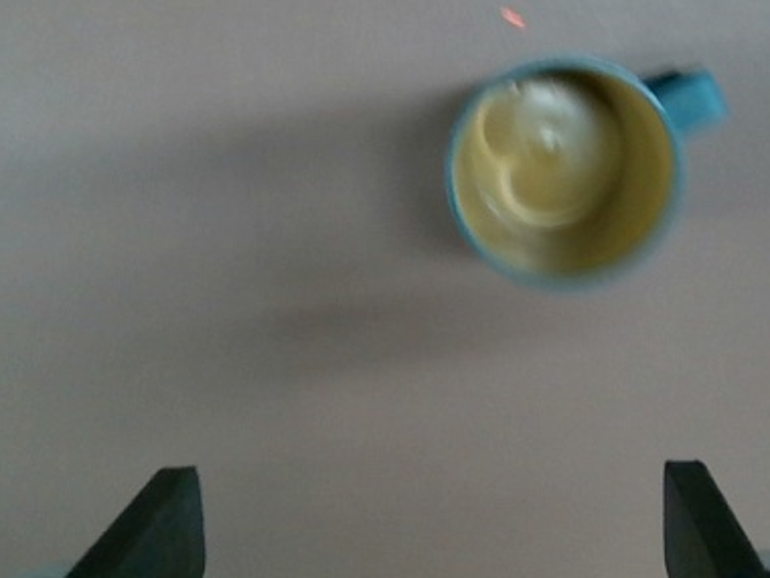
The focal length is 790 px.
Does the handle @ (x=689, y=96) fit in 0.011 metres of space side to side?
No
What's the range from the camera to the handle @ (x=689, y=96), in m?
0.345 metres
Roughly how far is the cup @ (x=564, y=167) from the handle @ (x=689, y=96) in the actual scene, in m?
0.064 metres
